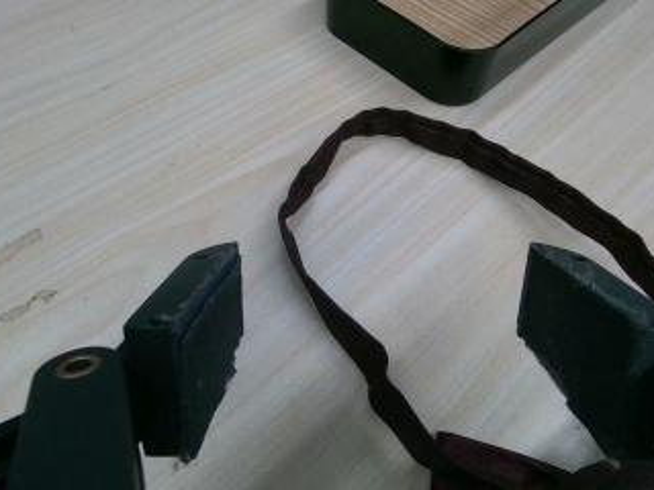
Prompt: Please determine how far apart pixel column 634, row 439 and the strap located at column 368, row 350 are.
Response: 3.2 inches

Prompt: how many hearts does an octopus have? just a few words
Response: it has three hearts

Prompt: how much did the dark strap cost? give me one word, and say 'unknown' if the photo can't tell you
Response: unknown

Prompt: Camera-to-strap located at column 368, row 350 range?
Response: 5.7 inches

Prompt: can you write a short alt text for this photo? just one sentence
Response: a dark fabric strap loops across a pale wood-grain surface between two worn gripper jaws.

Prompt: Pixel column 317, row 268 — depth?
Response: 6.4 inches

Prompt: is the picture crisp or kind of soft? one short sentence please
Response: it's a bit soft and grainy, though the main shapes are easy to make out.

Prompt: Is pixel column 86, row 47 set back farther from the camera than pixel column 139, row 286?
Response: Yes

